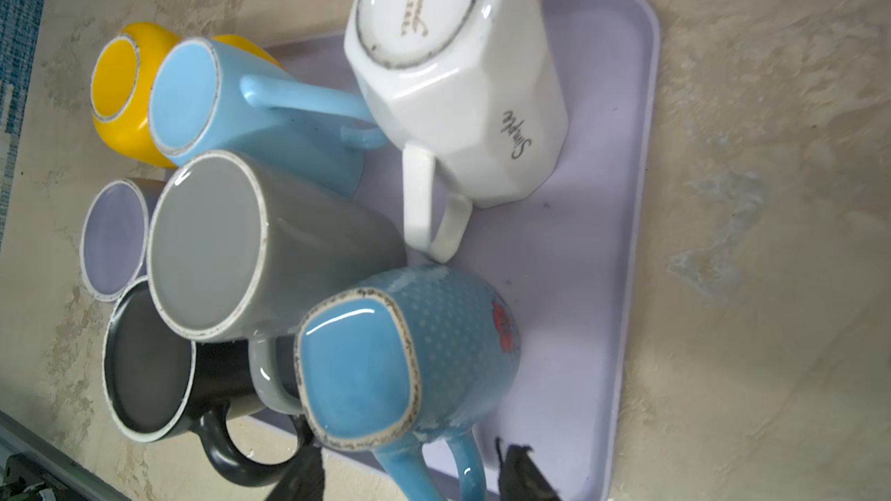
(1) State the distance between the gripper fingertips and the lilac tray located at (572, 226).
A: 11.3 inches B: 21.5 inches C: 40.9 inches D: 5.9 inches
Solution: D
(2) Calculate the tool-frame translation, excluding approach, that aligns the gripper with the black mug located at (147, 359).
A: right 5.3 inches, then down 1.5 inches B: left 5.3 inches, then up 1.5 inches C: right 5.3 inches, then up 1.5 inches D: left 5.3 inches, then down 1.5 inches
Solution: D
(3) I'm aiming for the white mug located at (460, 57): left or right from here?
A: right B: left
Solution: A
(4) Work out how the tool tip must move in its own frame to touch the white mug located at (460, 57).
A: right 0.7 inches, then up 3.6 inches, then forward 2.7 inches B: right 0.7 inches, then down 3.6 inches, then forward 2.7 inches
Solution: A
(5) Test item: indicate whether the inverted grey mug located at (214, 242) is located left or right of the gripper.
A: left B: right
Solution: A
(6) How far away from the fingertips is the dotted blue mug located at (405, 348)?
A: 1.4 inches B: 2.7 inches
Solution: A
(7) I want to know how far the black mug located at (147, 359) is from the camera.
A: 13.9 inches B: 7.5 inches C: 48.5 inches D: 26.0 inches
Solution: B
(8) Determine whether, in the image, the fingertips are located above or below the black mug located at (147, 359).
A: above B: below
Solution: B
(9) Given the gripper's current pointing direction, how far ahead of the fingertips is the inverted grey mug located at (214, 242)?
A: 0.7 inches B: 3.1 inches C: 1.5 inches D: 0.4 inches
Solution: B
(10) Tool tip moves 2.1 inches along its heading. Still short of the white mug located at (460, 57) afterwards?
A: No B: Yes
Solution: B
